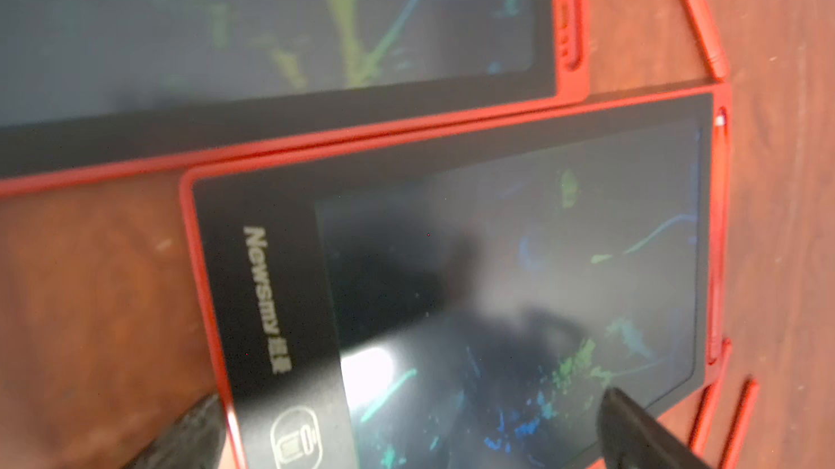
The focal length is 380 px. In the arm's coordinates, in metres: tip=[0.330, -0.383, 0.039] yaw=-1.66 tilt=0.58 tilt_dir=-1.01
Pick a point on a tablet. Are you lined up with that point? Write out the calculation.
Tablet: at (440, 279)
Where the gripper would land: (390, 366)
Gap right in the picture ≈ 0.016 m
Gap up in the picture ≈ 0.022 m
Picture right, in the arm's axes = (cos(yaw), sin(yaw)) = (cos(-1.66), sin(-1.66)) = (-0.089, -0.996)
Picture up, in the arm's axes = (-sin(yaw), cos(yaw)) = (0.996, -0.089)
Move = gap right × picture right + gap up × picture up = 0.016 × (-0.089, -0.996) + 0.022 × (0.996, -0.089) = (0.020, -0.018) m
New position = tip + move = (0.330, -0.383) + (0.020, -0.018) = (0.350, -0.401) m
Distance to move = √(0.020² + (-0.018)²) = 0.027 m
Lined up (within 0.02 m)? 0.027 ≥ 0.02, so no
